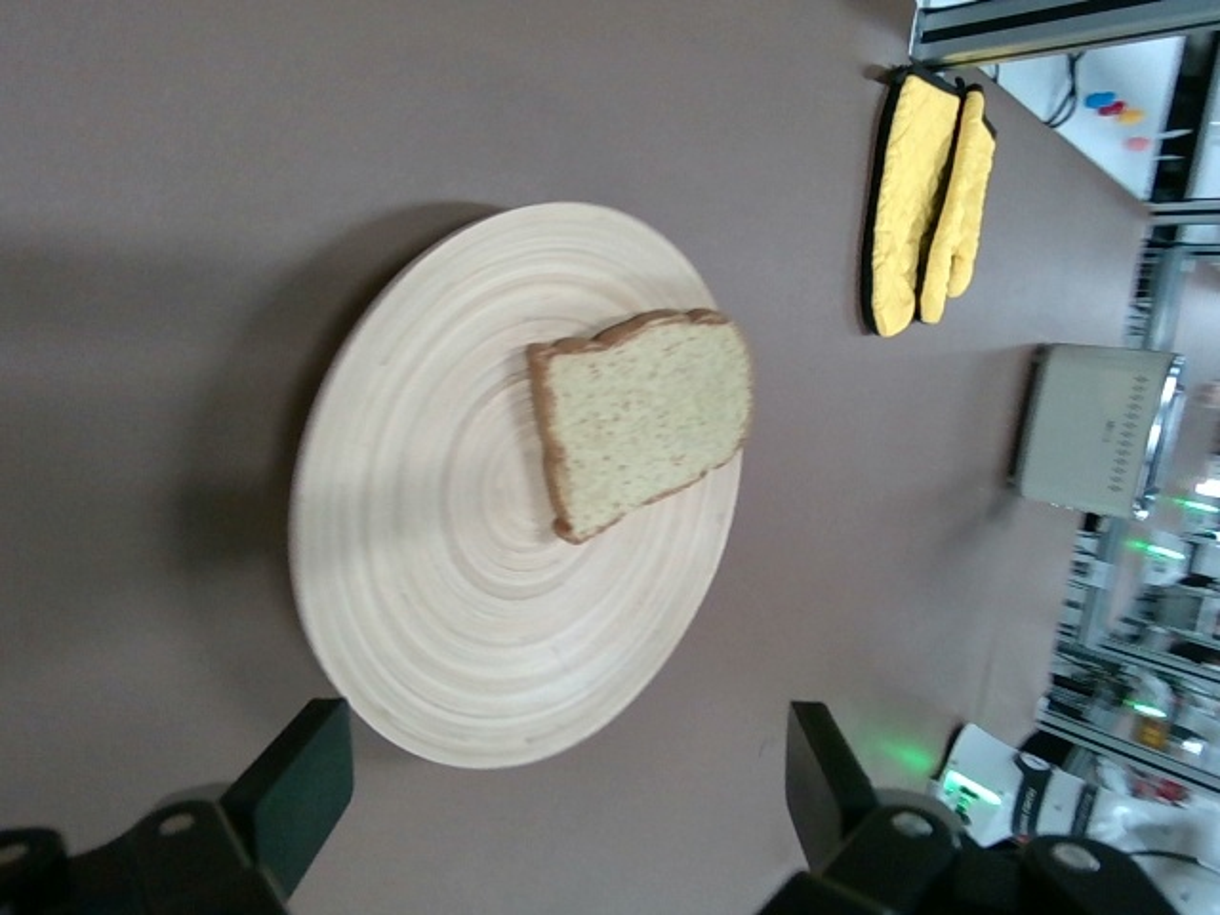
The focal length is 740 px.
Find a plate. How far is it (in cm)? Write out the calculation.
Pixel: (485, 639)
Edges: (425, 755), (607, 209)
Size in pixels = sqrt((607 - 425)^2 + (755 - 209)^2) = 576 px
Physical size ≈ 29.5 cm
Distance from the camera = focal length * physical size / size in pixels = 740 * 29.5 / 576 = 37.9 cm
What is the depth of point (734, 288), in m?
0.540
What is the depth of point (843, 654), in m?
0.817
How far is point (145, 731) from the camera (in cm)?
29.9
